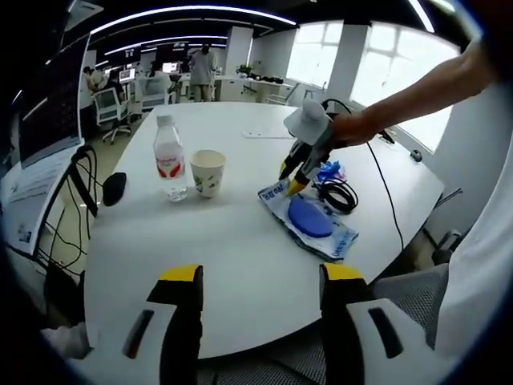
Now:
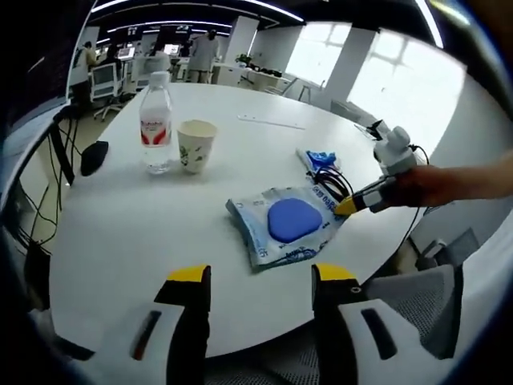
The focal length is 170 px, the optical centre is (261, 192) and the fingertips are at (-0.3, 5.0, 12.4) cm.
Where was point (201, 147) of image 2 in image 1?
[213, 176]
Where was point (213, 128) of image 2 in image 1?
[222, 157]
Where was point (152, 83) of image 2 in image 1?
[162, 122]
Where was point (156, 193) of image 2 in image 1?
[177, 218]
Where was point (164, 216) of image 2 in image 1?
[187, 238]
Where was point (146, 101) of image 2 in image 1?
[158, 139]
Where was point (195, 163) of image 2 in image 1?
[210, 189]
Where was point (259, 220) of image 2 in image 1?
[272, 232]
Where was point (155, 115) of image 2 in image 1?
[168, 153]
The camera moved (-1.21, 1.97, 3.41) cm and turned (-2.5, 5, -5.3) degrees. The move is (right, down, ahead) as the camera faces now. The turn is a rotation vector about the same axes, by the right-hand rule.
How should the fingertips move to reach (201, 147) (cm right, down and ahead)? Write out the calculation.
Match in image 1: (213, 176)
Lens distortion: too large to triangulate
Depth by eye ≈ 25.7 cm
Right of the camera ≈ -9.8 cm
Down from the camera ≈ -7.2 cm
From the fingertips = (right, down, depth) − fingertips = (-9.8, -7.2, 25.7) − (-0.3, 5.0, 12.4) = (-9.5, -12.2, 13.3) cm
Would the fingertips close on that exact spot? no
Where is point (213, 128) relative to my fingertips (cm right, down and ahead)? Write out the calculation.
Match in image 1: (222, 157)
Lens distortion: too large to triangulate
Depth by eye ≈ 27.3 cm
Right of the camera ≈ -8.4 cm
Down from the camera ≈ -11.0 cm
From the fingertips = (right, down, depth) − fingertips = (-8.4, -11.0, 27.3) − (-0.3, 5.0, 12.4) = (-8.1, -16.0, 14.9) cm
Would the fingertips close on that exact spot? no
